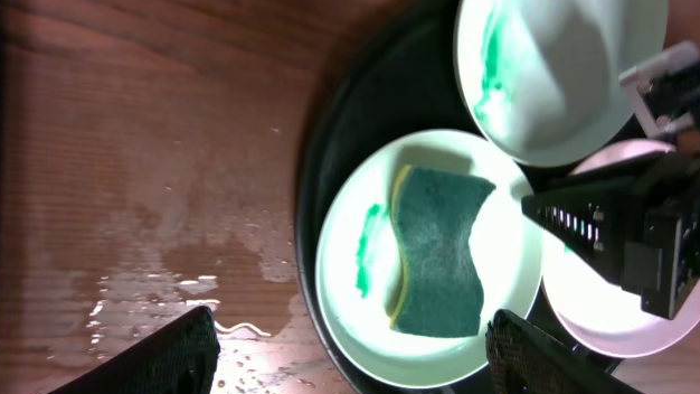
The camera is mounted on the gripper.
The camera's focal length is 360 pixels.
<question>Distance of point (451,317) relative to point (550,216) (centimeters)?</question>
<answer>approx 9.7 centimeters</answer>
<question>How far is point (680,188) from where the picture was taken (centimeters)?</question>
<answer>Point (680,188) sits about 18.9 centimeters away.</answer>
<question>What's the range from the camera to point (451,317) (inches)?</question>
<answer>That's 9.7 inches.</answer>
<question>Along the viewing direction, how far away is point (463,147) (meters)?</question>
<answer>0.265 meters.</answer>
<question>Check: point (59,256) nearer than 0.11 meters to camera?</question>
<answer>No.</answer>
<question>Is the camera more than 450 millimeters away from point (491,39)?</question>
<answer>No.</answer>
